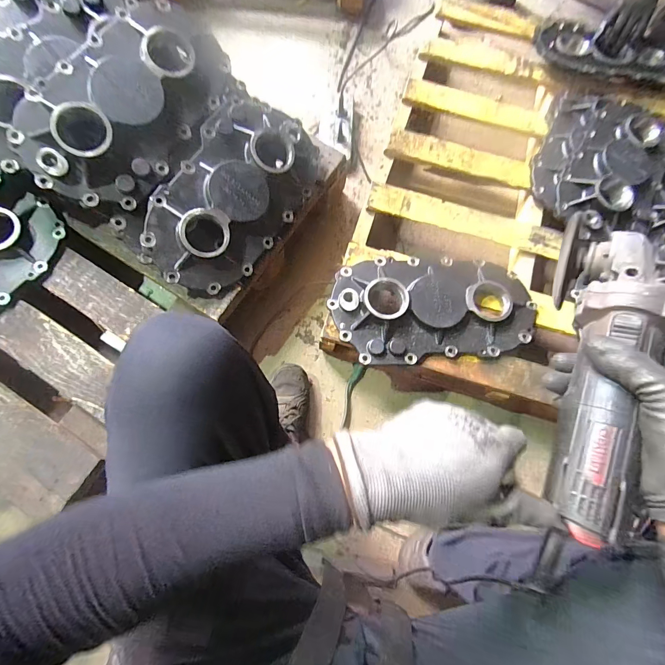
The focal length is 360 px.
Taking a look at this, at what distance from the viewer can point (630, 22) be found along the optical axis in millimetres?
937

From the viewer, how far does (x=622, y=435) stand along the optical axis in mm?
290

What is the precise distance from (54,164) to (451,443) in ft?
2.355

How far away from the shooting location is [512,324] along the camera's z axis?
0.734 meters

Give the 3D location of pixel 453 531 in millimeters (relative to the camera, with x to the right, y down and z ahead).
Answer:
(193, 321, 591)

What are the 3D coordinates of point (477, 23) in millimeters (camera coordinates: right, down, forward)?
(408, -873, 1038)

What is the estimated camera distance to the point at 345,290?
2.368 ft

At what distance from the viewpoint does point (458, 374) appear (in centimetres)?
72.0

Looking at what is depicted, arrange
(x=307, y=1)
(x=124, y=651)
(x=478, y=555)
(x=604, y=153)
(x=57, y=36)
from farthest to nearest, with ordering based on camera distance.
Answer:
(x=307, y=1) → (x=604, y=153) → (x=57, y=36) → (x=478, y=555) → (x=124, y=651)

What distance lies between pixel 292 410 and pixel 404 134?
69.7 centimetres

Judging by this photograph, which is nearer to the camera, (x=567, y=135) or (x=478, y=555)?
(x=478, y=555)

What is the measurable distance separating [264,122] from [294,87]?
426 millimetres

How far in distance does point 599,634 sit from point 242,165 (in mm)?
783

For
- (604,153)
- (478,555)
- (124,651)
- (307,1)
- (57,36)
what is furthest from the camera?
(307,1)

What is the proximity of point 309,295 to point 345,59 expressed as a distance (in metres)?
0.756

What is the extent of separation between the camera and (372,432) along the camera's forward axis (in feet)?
0.842

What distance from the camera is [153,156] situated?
64.2cm

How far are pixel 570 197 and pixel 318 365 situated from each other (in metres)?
0.663

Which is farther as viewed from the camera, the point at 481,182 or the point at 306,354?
the point at 481,182

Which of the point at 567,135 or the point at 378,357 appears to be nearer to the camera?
the point at 378,357

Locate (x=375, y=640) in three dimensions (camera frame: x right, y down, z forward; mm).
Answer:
(41, 289, 344)

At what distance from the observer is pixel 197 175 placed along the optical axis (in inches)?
26.14

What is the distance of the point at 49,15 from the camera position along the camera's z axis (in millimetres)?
607
